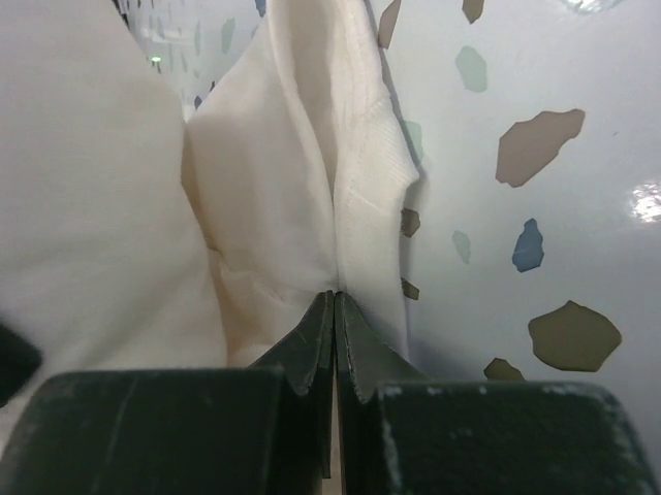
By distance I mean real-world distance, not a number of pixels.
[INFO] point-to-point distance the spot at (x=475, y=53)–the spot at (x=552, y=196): 4 cm
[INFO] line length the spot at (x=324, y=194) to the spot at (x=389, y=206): 3 cm
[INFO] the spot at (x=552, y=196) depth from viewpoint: 8 cm
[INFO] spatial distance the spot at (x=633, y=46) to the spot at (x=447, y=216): 5 cm
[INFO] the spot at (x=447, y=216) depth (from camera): 11 cm
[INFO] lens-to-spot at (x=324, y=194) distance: 14 cm
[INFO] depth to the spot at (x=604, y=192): 7 cm
